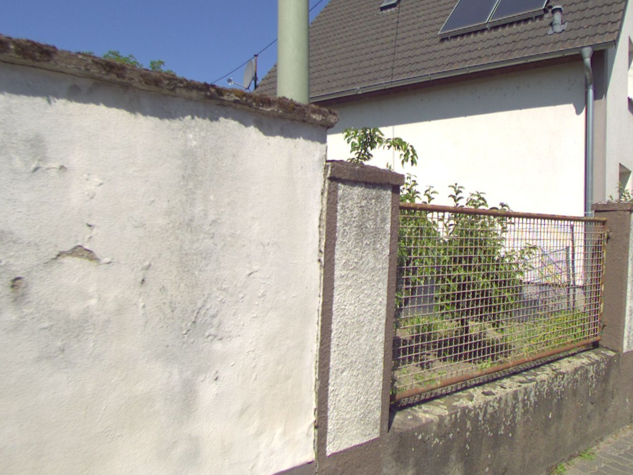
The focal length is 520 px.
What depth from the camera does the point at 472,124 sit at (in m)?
10.4

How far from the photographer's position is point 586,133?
9045 mm

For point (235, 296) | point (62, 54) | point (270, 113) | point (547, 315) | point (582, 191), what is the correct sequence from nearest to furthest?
point (62, 54)
point (270, 113)
point (547, 315)
point (582, 191)
point (235, 296)

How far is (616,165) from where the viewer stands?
31.7ft

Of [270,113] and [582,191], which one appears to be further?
[582,191]

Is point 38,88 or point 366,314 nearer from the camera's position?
point 38,88

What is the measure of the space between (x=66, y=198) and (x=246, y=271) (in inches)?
404

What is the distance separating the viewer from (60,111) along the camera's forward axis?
51.8 inches

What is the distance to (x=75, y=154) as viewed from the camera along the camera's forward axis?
1347 mm

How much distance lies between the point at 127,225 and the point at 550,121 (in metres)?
9.53

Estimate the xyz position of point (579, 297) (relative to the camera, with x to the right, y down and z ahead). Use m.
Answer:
(1.85, 0.40, 3.61)

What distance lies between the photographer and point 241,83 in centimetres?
169

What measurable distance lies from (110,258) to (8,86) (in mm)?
491

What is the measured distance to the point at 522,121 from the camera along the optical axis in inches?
383

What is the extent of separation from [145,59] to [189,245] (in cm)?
52

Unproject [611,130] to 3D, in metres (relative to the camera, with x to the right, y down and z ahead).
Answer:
(5.29, -1.84, 9.21)

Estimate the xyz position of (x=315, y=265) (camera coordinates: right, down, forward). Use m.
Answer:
(-0.01, 0.31, 6.18)

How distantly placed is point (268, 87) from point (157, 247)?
0.58 meters

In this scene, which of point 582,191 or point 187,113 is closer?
point 187,113

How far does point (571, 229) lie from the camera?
349 centimetres

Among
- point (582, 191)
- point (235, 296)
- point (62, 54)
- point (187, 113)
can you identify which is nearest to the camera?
point (62, 54)

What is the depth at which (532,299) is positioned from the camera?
918cm

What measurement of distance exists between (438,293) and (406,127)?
18.6 feet
